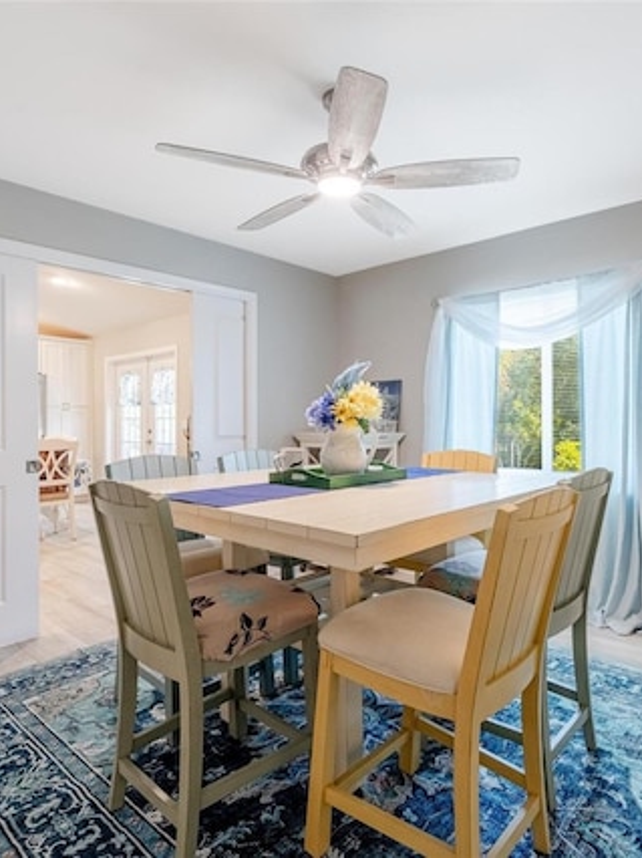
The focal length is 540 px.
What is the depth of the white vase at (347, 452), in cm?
214.8
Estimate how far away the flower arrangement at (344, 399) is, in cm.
210.9
